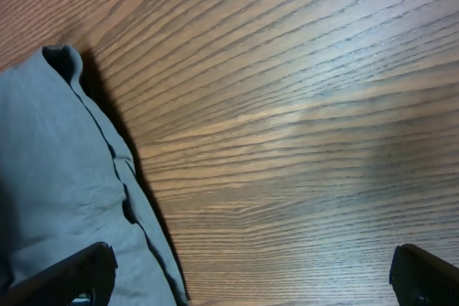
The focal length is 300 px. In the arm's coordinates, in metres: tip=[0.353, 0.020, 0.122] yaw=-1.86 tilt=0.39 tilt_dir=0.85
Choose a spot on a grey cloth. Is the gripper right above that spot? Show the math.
Grey cloth: pixel (59, 193)
Where the gripper would land: (318, 152)
Gap right in the picture: about -0.252 m
Gap up in the picture: about -0.064 m
Picture right, in the arm's axes = (cos(yaw), sin(yaw)) = (cos(-1.86), sin(-1.86)) = (-0.285, -0.958)
Picture up, in the arm's axes = (-sin(yaw), cos(yaw)) = (0.958, -0.285)
Move = gap right * picture right + gap up * picture up = -0.252 * (-0.285, -0.958) + (-0.064) * (0.958, -0.285) = (0.011, 0.260) m
New position = tip + move = (0.353, 0.020) + (0.011, 0.260) = (0.364, 0.280) m
Distance to move = sqrt(0.011^2 + 0.260^2) = 0.260 m
Lined up (within 0.02 m)? 0.260 >= 0.02, so no
